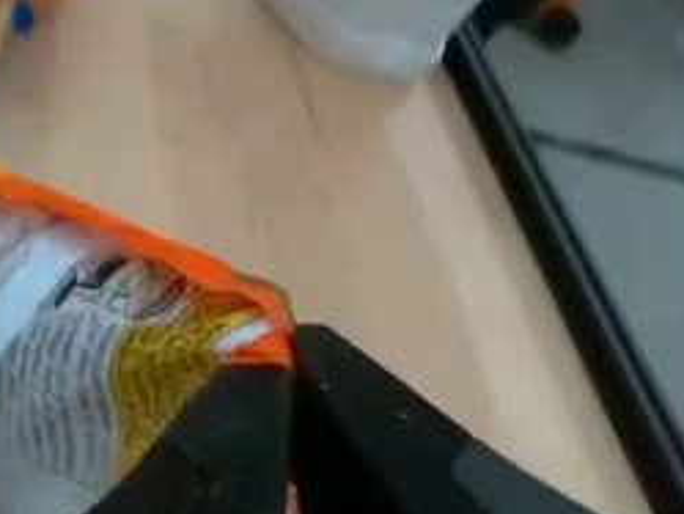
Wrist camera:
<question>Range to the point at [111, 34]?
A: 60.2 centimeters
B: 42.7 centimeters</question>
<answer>B: 42.7 centimeters</answer>
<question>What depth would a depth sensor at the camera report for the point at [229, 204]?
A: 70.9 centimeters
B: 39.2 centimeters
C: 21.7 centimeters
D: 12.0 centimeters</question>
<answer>B: 39.2 centimeters</answer>
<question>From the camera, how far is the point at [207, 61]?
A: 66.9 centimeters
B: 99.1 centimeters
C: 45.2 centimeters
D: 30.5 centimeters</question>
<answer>C: 45.2 centimeters</answer>
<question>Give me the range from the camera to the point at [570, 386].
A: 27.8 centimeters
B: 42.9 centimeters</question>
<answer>B: 42.9 centimeters</answer>
